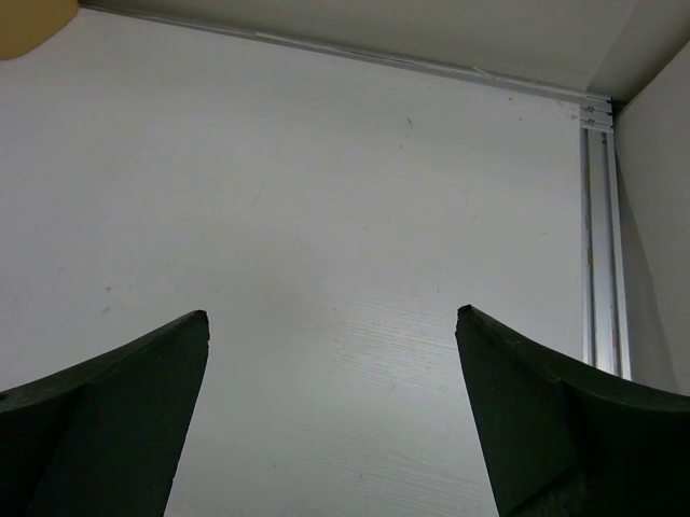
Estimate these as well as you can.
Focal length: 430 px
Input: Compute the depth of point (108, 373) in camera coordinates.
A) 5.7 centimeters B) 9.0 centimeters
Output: B) 9.0 centimeters
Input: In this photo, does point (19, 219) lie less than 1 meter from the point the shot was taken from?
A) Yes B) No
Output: A) Yes
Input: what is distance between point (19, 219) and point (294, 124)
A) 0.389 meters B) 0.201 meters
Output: A) 0.389 meters
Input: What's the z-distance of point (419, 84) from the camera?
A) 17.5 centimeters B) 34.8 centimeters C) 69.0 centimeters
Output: C) 69.0 centimeters
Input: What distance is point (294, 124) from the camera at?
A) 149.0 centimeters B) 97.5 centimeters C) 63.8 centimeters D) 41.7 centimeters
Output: C) 63.8 centimeters
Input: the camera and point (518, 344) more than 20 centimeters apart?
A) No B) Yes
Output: A) No
